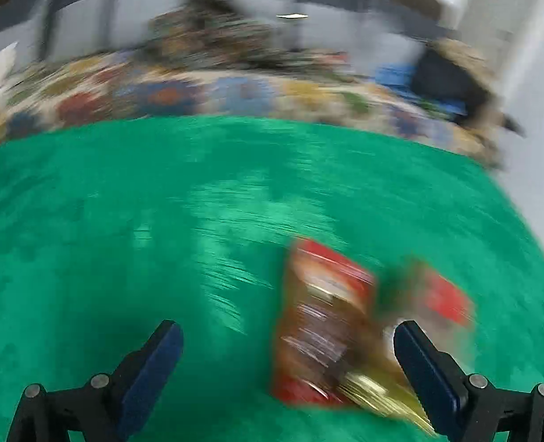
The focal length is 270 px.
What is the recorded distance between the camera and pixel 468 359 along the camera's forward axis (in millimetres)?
183

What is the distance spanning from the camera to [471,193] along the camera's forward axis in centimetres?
38.7

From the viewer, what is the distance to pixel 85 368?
131 millimetres

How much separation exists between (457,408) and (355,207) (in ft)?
0.801

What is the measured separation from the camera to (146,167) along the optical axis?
0.261 metres

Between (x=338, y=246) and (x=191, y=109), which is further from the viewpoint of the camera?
(x=191, y=109)

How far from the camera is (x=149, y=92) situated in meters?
0.531

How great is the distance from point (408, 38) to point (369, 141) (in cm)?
96.4

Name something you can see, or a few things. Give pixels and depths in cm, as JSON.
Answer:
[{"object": "blurred snack bag", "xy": [327, 333], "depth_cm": 16.7}]

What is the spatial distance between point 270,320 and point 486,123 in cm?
121.9

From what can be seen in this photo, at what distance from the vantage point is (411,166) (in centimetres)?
37.8

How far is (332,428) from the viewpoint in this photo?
0.138 meters

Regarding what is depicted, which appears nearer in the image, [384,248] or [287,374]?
[287,374]

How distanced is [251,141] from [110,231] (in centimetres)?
19.4

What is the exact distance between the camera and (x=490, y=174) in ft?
1.596

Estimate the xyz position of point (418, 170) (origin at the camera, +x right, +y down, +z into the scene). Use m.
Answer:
(0.222, -0.082, 0.375)

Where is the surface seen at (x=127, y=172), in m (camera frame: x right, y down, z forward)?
(-0.149, -0.053, 0.252)

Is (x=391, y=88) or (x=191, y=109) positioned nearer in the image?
(x=191, y=109)
